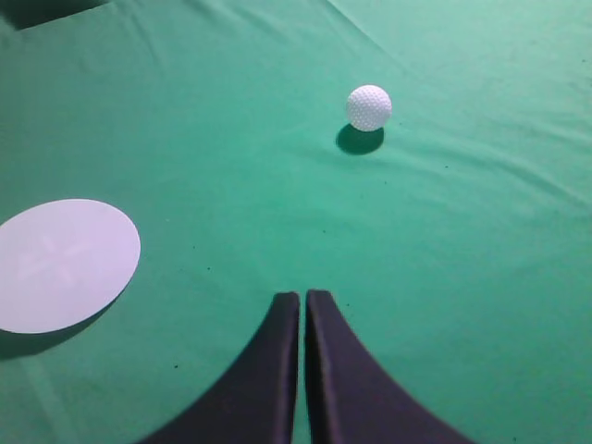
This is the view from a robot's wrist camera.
Q: How much distance separates the camera from point [193, 336] (millimetres)? No need to be exact. Number only.
A: 303
Q: Which is closest to the camera between point [251, 408] and point [560, 183]?
A: point [251, 408]
Q: At which pixel can you see a flat white round plate, and how far away, in millimetres?
A: [62, 262], 342mm
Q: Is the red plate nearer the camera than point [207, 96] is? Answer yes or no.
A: Can't see any red plate.
